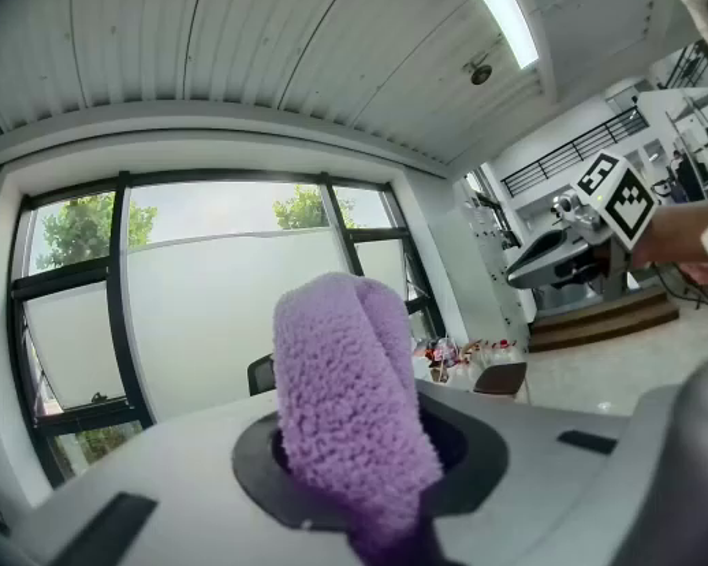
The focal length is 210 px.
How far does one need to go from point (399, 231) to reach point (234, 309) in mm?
1837

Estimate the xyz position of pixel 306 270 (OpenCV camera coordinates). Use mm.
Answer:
(-380, -103, 1638)

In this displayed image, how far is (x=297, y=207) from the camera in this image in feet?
5.780

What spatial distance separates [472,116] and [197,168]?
2967mm

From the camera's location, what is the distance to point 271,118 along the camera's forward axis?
4.067 ft

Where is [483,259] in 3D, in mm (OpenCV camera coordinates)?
(1228, -219, 1752)

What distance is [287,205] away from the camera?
1709 mm

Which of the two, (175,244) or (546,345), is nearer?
(175,244)

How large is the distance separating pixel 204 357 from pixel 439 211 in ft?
9.173

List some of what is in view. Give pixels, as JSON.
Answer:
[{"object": "purple cloth", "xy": [343, 387]}]

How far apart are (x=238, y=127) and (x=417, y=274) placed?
219.9cm

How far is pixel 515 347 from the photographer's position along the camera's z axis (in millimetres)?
1525

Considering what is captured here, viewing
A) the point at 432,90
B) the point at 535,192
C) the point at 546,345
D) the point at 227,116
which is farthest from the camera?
the point at 535,192

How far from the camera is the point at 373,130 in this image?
186.4 cm

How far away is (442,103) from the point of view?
161.3 centimetres

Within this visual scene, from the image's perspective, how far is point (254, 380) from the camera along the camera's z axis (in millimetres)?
792

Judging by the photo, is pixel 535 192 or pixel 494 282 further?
pixel 535 192

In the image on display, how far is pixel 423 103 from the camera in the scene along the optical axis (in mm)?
1586
